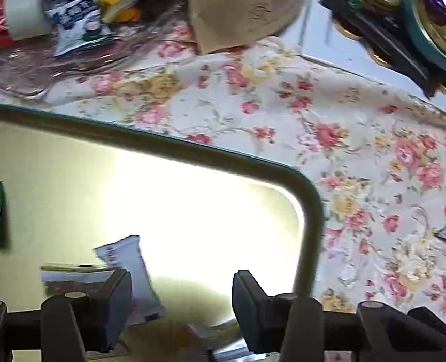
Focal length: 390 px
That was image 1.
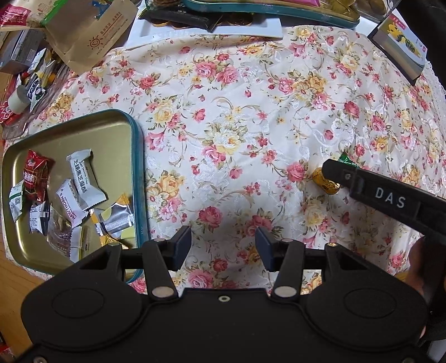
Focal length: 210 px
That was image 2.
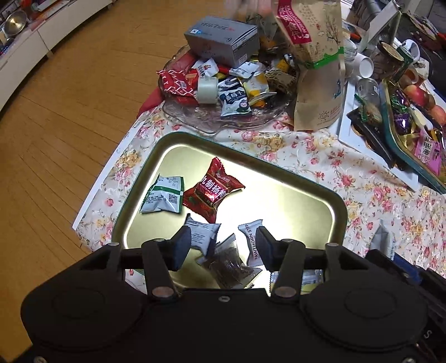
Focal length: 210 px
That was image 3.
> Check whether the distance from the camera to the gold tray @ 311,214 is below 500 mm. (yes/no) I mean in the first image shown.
yes
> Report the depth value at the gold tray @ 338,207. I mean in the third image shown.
289 mm
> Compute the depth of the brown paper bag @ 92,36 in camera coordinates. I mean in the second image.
204 mm
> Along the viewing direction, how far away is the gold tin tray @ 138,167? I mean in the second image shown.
218 mm
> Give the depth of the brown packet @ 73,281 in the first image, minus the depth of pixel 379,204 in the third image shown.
-57 mm
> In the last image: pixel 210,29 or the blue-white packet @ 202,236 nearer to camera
the blue-white packet @ 202,236
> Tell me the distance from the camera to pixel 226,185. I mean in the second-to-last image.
235 mm
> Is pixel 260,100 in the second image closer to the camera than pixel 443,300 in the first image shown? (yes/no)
yes
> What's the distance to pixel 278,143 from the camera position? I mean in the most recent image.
325 mm
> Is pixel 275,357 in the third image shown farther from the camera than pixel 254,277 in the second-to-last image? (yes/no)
no
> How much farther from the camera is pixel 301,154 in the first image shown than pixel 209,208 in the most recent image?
43 mm
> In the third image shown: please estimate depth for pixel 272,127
341 mm
